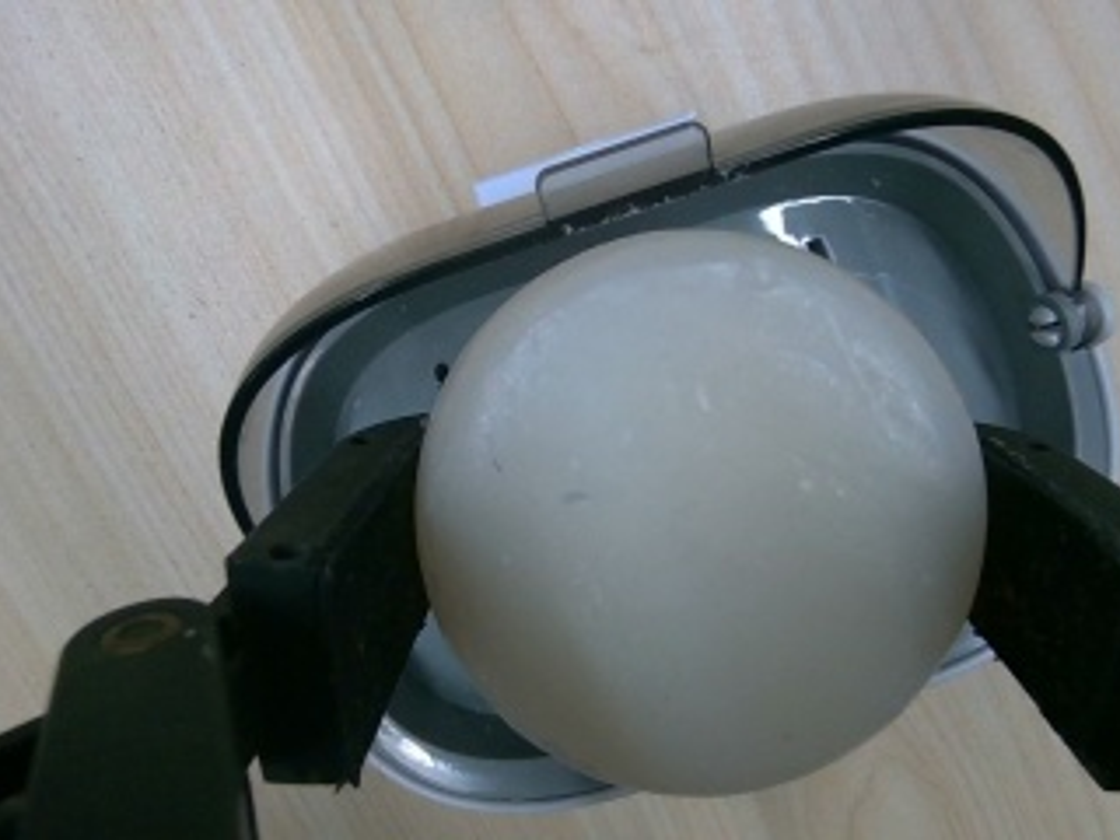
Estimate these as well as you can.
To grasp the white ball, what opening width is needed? 6.0 cm.
